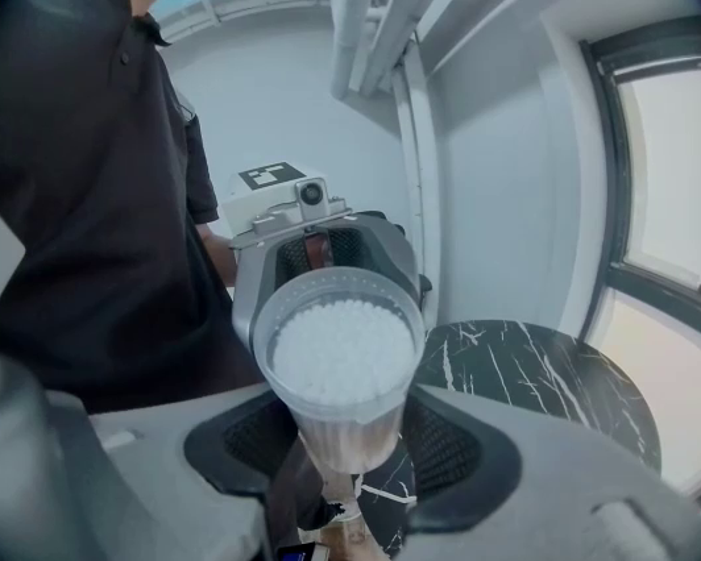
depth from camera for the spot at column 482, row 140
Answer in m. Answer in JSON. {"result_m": 0.682}
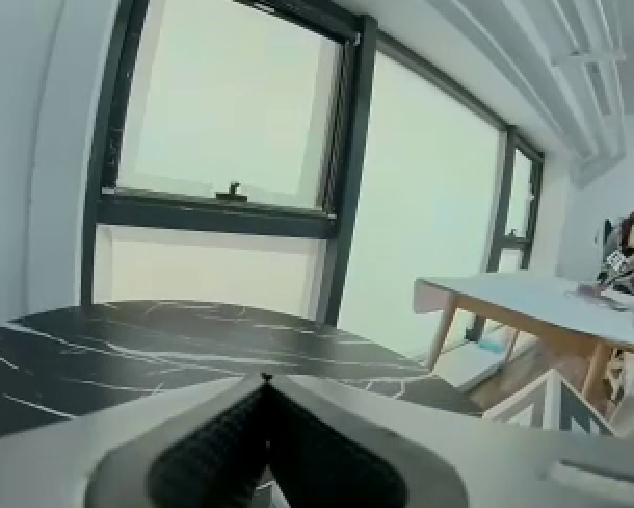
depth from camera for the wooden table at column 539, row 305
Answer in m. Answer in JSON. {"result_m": 1.073}
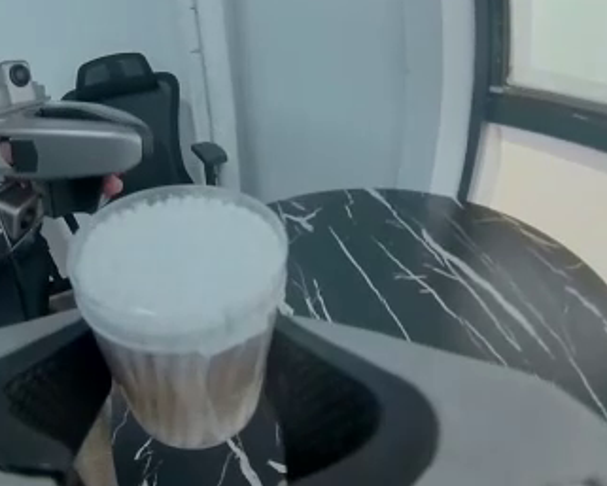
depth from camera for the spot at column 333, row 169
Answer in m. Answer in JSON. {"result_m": 0.925}
